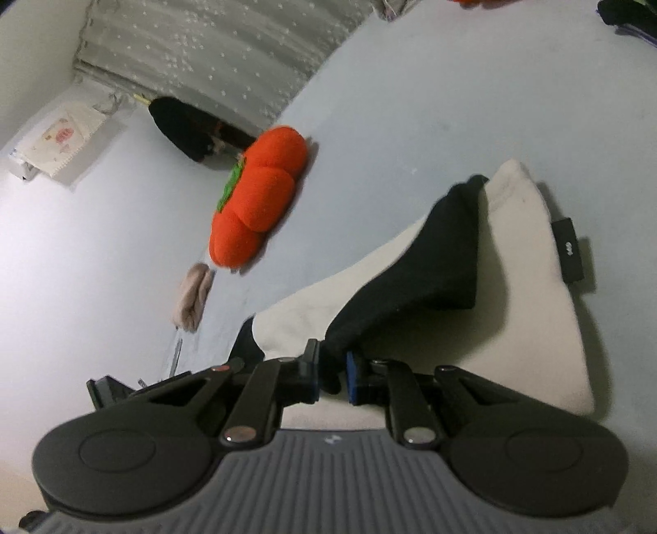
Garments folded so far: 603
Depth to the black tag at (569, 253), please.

11.9 centimeters

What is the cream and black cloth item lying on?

A pale grey surface

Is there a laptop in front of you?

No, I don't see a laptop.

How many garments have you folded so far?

I have folded 603 garments so far.

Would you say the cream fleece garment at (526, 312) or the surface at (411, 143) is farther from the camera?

the surface at (411, 143)

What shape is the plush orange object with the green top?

Rounded and lobed, like a pumpkin

